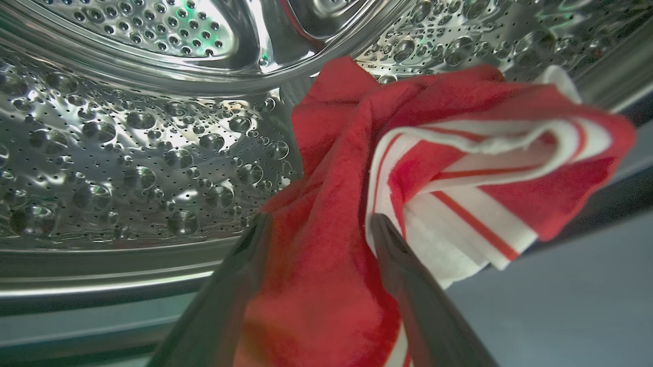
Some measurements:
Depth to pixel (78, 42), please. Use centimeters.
~22 cm.

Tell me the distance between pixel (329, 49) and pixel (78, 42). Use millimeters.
~265 mm.

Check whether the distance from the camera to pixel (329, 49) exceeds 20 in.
Nope.

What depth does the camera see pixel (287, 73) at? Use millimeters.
~324 mm.

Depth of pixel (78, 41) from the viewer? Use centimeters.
~22 cm.

